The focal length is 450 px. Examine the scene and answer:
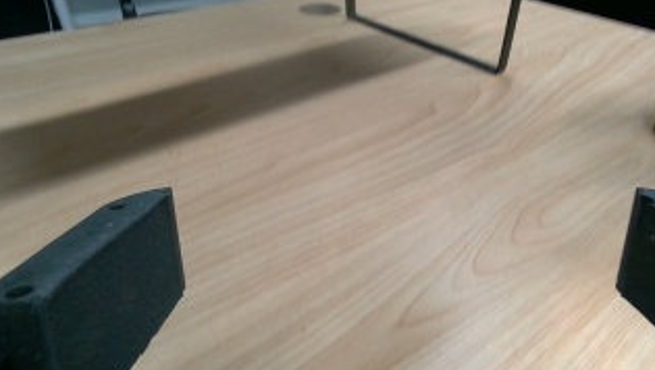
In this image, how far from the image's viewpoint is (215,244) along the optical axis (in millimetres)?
127

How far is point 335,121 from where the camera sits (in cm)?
18.5

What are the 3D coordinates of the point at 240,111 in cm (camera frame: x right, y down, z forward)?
(-3.7, -3.2, 19.7)

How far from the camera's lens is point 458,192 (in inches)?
5.61

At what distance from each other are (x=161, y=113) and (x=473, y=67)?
158mm

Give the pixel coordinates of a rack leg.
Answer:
(514, 9)

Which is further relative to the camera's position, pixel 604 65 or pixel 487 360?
pixel 604 65

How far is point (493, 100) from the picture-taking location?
0.20 m

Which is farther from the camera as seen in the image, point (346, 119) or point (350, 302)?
point (346, 119)

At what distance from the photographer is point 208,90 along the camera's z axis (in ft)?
0.71

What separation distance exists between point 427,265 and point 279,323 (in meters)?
0.04

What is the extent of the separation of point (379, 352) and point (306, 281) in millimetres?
26

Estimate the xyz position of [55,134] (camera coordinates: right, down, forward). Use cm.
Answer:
(-10.7, -2.0, 18.3)

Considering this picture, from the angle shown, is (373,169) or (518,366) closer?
(518,366)

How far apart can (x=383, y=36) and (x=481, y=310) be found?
21.5 cm

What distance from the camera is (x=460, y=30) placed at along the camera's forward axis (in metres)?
0.28

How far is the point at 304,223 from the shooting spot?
132 millimetres

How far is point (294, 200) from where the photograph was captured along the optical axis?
141mm
